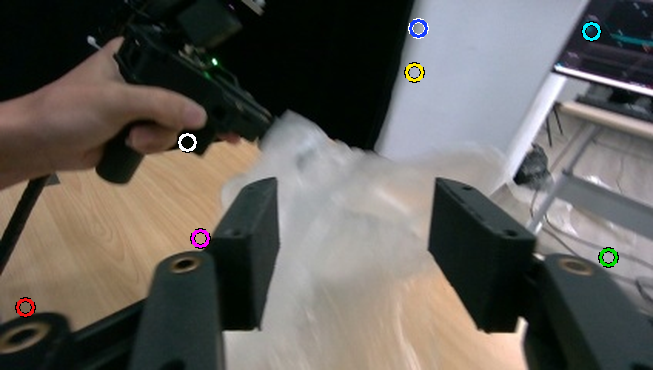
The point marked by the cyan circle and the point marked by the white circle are 1.80 metres apart.
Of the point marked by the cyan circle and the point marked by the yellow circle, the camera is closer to the point marked by the cyan circle.
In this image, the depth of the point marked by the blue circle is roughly 1.75 metres.
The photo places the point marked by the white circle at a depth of 0.23 metres.
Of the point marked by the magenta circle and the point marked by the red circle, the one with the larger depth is the point marked by the magenta circle.
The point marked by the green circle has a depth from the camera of 1.75 metres.
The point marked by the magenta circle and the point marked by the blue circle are 1.73 metres apart.
